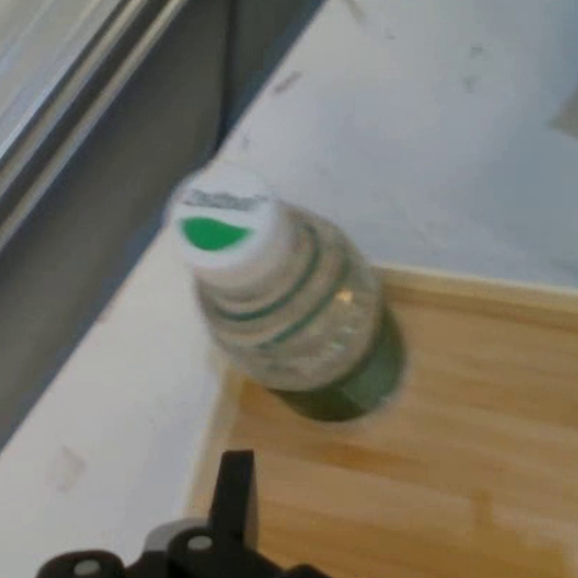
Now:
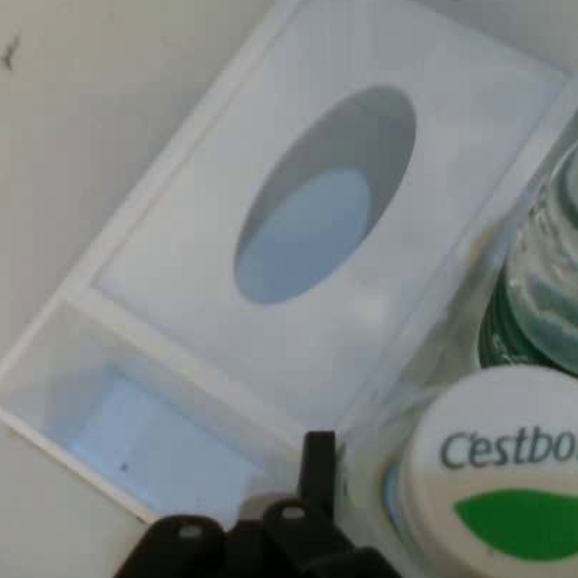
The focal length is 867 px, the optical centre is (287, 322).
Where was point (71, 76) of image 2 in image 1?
out of view
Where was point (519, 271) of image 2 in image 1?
out of view
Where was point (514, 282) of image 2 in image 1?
out of view
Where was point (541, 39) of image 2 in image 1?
out of view
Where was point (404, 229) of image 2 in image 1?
out of view
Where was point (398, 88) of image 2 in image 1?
out of view
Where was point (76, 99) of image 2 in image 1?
out of view
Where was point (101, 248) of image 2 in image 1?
out of view
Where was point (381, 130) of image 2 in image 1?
out of view
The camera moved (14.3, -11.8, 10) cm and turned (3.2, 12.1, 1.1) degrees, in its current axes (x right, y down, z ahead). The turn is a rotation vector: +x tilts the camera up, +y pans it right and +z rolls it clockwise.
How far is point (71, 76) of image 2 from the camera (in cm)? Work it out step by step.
In image 1: out of view, so can't triangulate
Estimated depth ≈ 40.1 cm
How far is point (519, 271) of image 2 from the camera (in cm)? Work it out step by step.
In image 1: out of view, so can't triangulate
Estimated depth ≈ 22.9 cm
